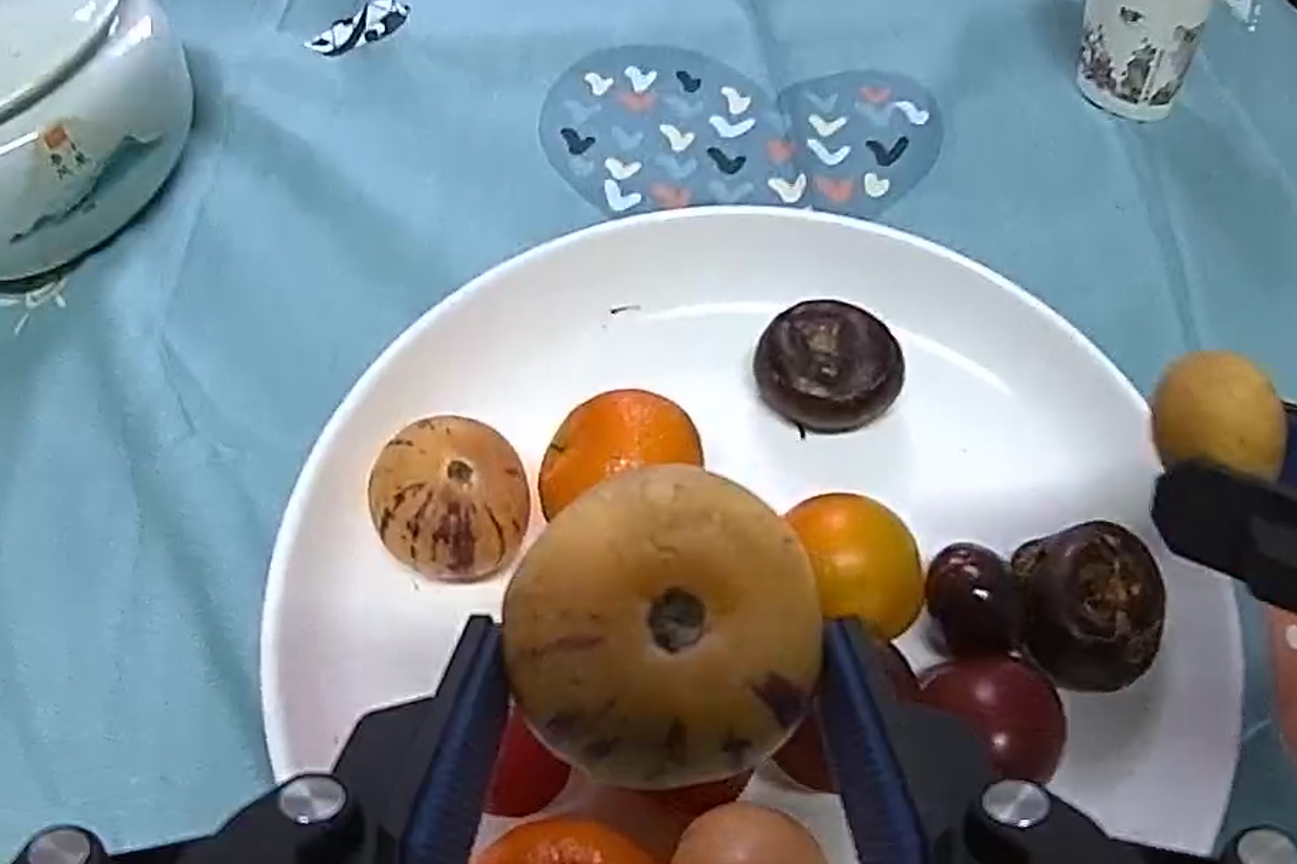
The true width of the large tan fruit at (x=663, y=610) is 1.7 in.
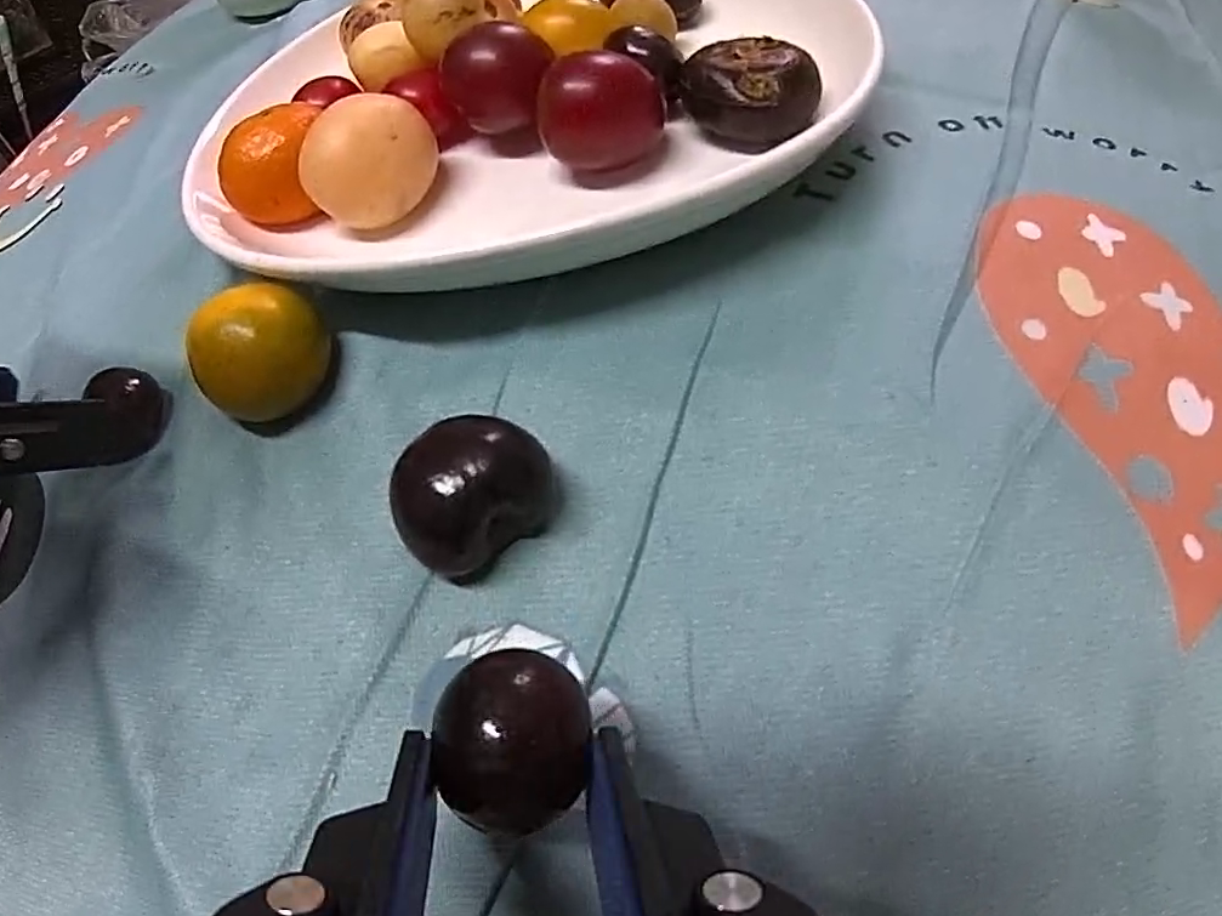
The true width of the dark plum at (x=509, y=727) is 0.9 in.
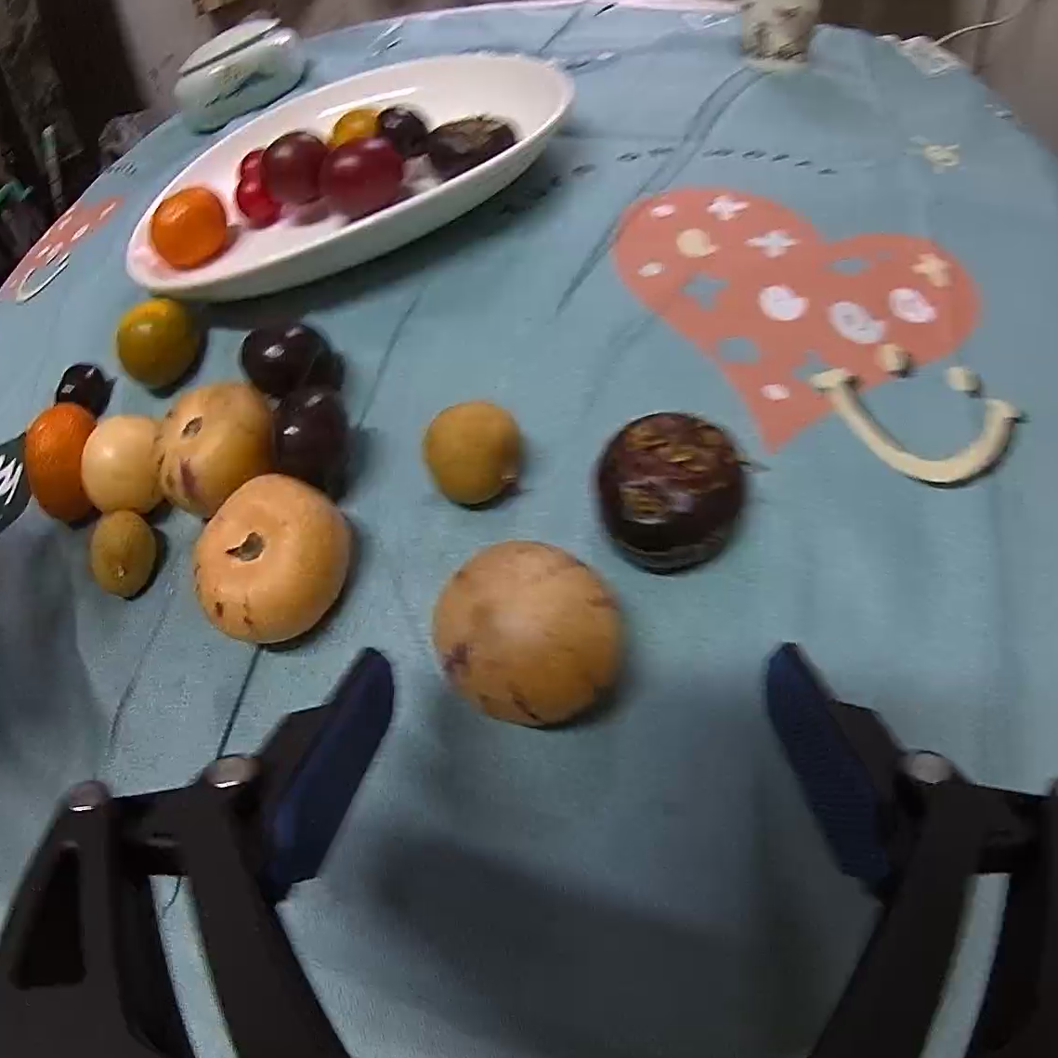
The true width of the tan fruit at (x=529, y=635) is 1.6 in.
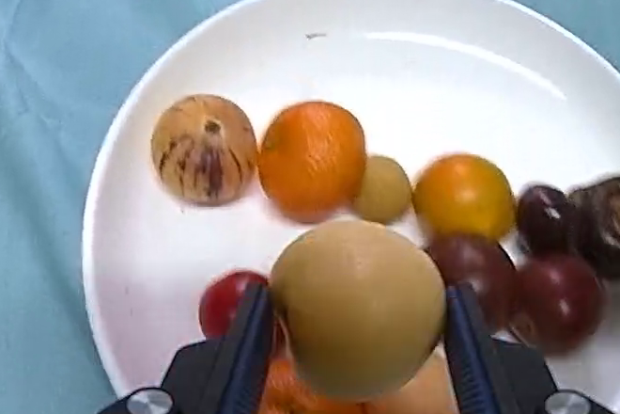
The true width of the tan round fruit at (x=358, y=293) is 1.3 in.
